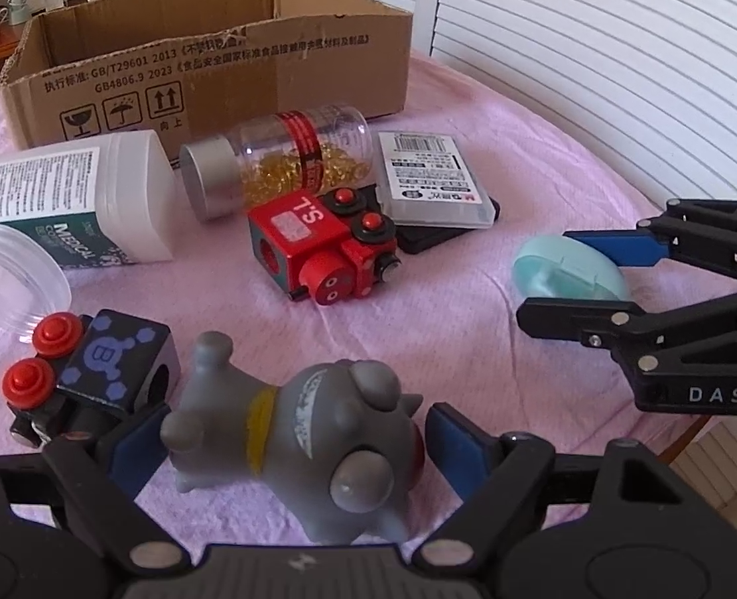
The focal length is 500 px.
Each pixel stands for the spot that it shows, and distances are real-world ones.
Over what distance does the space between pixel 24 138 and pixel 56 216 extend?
9.5 cm

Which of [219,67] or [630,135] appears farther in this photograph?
[630,135]

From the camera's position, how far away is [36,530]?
0.184ft

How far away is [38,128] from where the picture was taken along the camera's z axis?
20.5cm

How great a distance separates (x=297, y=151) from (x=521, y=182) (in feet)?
0.496

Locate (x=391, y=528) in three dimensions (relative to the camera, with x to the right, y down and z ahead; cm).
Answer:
(0.8, 6.2, 12.6)

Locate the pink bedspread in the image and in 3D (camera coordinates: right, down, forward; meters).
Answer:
(440, 325), at (0.030, 0.011, 0.205)

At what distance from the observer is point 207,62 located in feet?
0.774

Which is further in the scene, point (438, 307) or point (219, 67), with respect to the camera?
point (219, 67)

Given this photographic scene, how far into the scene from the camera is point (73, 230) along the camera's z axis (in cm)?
16.3

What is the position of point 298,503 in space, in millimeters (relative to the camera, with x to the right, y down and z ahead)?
(-17, 52, 117)

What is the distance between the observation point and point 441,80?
404 mm

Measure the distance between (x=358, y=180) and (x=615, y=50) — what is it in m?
0.412

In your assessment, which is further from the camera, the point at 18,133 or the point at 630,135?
the point at 630,135

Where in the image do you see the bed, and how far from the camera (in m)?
(539, 151), 0.331 m

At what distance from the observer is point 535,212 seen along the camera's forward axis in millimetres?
277

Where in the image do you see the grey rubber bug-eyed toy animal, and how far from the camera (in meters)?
(308, 431), 0.115 meters

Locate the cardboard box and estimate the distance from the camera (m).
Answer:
(208, 66), 0.237 m

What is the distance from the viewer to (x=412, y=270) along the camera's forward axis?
228 millimetres

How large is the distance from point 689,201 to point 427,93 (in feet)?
0.784

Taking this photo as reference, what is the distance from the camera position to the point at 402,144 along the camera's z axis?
27.5 cm
